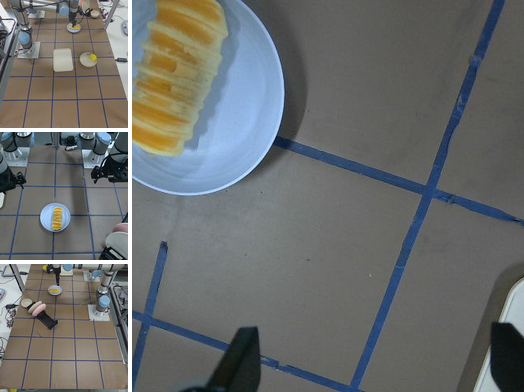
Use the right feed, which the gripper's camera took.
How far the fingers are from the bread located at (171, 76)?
28.9 cm.
